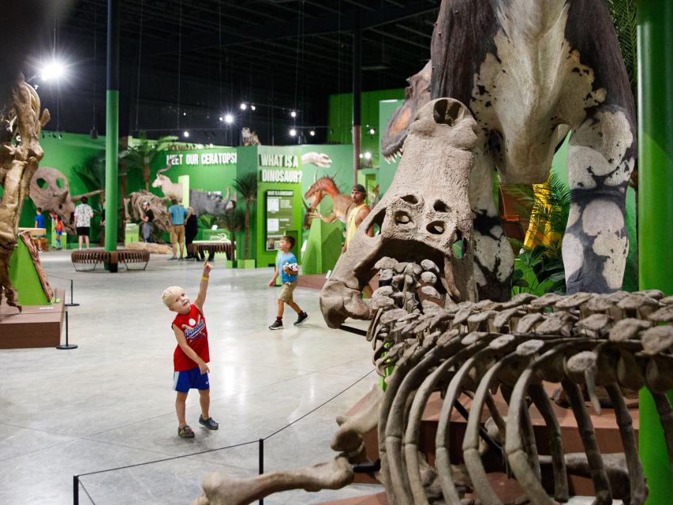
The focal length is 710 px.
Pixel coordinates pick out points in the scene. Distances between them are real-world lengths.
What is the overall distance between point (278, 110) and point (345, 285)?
3175 centimetres

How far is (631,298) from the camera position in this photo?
61.0 inches

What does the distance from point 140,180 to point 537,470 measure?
1013 inches

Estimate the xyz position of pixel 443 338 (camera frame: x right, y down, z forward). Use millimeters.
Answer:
(268, 214, 1771)

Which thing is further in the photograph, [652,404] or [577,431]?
[577,431]

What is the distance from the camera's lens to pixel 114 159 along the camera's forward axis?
49.7 ft

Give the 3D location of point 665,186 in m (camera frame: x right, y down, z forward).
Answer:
(0.98, -0.20, 2.11)

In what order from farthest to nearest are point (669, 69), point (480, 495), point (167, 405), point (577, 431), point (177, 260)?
1. point (177, 260)
2. point (167, 405)
3. point (577, 431)
4. point (669, 69)
5. point (480, 495)

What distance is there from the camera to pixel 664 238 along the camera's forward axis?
6.95ft

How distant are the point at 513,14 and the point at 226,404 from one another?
12.4ft

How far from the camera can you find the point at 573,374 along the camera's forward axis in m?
1.46

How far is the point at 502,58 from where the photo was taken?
2.59 metres

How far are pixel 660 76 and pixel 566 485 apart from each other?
48.1 inches

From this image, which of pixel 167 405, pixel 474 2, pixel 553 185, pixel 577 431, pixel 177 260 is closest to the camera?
pixel 474 2

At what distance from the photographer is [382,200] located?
2257 mm

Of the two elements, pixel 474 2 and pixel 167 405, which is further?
pixel 167 405

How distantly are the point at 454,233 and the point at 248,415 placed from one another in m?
3.29

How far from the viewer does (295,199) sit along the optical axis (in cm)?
1854

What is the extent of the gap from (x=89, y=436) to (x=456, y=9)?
11.3 ft

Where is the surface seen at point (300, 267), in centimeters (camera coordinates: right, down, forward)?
(-87, 37, 1709)

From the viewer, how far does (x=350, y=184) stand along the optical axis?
63.0 ft

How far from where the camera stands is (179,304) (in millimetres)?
4614

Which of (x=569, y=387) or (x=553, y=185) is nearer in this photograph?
(x=569, y=387)
